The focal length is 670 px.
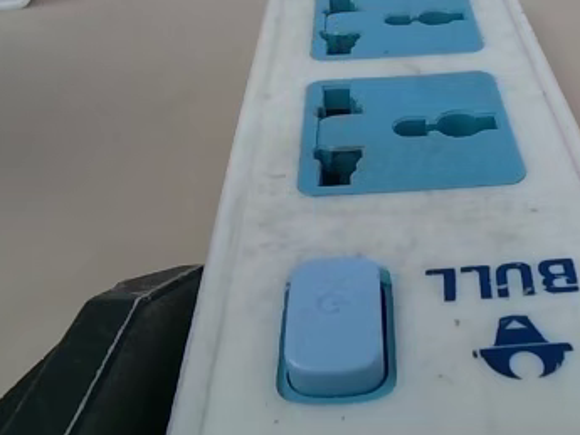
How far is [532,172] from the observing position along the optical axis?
88mm

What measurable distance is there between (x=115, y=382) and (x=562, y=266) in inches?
2.00

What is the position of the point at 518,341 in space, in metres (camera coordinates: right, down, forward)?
(0.024, 0.013, 0.069)

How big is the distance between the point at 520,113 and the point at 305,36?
4.7cm

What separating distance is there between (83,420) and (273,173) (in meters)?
0.04

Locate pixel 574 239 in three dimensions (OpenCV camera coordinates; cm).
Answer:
(3.5, 0.3, 7.8)

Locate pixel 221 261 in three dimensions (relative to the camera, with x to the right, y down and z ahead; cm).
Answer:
(-0.8, 0.5, 8.3)

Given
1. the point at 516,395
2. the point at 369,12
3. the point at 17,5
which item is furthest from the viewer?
the point at 17,5

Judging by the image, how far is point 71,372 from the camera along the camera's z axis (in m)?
0.07

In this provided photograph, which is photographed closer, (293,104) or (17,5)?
(293,104)

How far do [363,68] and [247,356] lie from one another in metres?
0.06

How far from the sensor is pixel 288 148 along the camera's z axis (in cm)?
10.1

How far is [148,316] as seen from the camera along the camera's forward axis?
0.08m

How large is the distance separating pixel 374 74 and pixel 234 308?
0.181 feet

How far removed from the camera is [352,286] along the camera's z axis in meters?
0.07

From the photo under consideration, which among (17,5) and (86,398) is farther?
(17,5)

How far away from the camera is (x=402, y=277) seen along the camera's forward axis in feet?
0.25

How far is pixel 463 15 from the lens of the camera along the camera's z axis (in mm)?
129

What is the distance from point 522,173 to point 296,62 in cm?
5.0

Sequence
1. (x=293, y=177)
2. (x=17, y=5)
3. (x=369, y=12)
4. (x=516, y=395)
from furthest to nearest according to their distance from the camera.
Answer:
1. (x=17, y=5)
2. (x=369, y=12)
3. (x=293, y=177)
4. (x=516, y=395)

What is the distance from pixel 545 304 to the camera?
0.234ft

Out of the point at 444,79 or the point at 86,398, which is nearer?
the point at 86,398

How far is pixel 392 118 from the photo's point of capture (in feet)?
0.34
